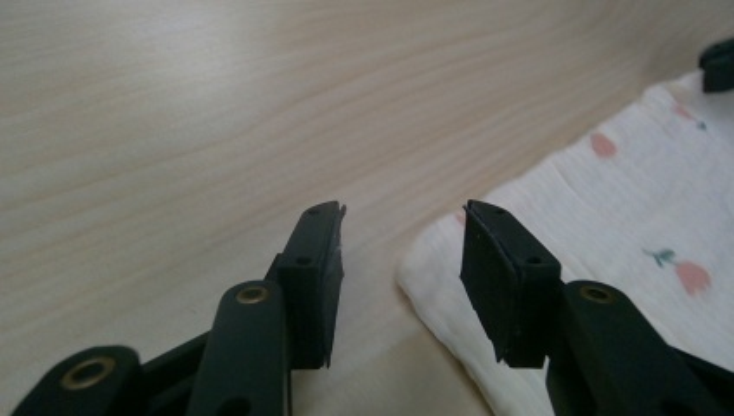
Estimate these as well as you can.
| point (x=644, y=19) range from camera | 31.1 centimetres. |
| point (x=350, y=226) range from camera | 14.1 centimetres. |
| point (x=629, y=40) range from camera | 28.3 centimetres. |
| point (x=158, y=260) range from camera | 11.9 centimetres. |
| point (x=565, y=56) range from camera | 24.8 centimetres. |
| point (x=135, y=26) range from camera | 17.1 centimetres. |
